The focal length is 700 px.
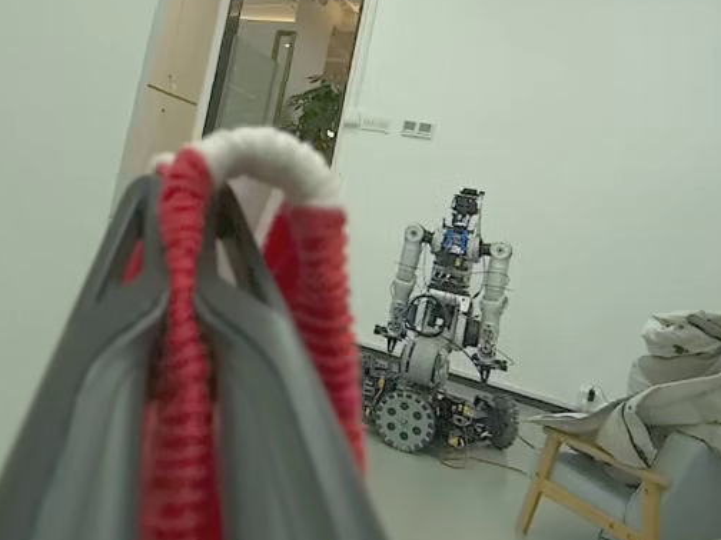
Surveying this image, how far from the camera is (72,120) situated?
3.013 feet

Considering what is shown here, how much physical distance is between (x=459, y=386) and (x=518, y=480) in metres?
0.38

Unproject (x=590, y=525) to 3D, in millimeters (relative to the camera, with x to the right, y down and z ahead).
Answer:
(694, 795, 2628)

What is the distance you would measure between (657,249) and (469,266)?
3.428ft

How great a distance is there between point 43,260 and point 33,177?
129 millimetres

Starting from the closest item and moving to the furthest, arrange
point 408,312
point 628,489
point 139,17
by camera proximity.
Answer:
point 139,17
point 628,489
point 408,312

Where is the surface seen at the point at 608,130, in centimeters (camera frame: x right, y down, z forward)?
(114.8, -68.2, 369.2)

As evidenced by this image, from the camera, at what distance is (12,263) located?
86.8 centimetres

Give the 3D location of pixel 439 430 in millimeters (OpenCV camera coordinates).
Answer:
(272, 587, 2904)

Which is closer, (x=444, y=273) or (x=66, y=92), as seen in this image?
(x=66, y=92)

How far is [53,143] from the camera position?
34.95 inches

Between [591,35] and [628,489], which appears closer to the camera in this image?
[628,489]

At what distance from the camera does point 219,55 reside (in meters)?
4.21

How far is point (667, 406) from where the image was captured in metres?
2.24

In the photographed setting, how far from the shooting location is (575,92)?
146.88 inches

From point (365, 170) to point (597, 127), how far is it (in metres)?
1.13

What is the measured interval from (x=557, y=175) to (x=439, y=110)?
65.2 cm

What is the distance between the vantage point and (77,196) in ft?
3.19

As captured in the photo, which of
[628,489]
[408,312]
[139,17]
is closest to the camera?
[139,17]

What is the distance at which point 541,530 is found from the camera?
97.24 inches

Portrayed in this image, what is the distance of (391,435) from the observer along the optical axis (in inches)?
110.63

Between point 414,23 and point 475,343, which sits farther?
point 414,23

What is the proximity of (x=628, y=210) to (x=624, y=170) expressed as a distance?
7.43 inches
